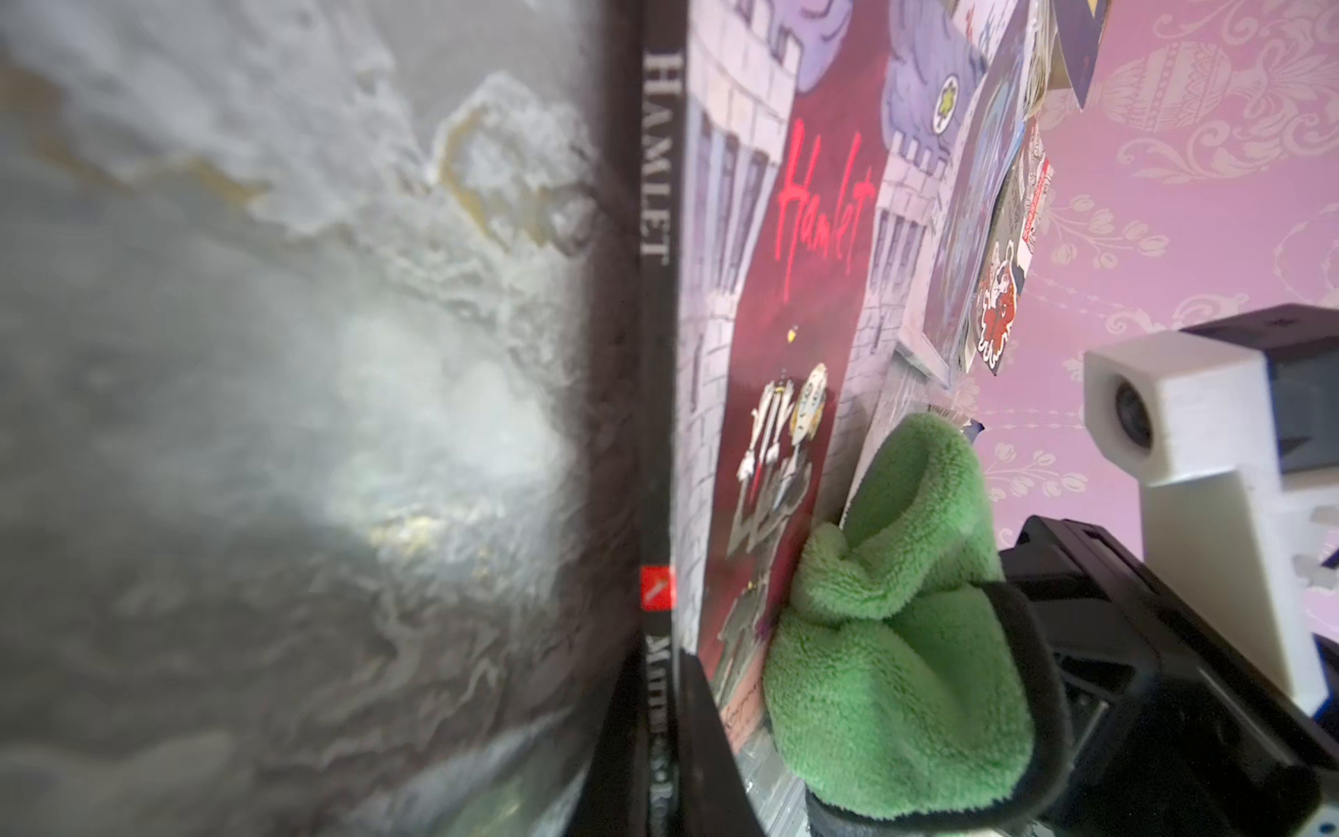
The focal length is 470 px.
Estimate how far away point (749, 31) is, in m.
0.07
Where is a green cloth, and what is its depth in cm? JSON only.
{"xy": [890, 678], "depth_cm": 13.1}
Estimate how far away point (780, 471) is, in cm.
13.3
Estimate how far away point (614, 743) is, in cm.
7.0
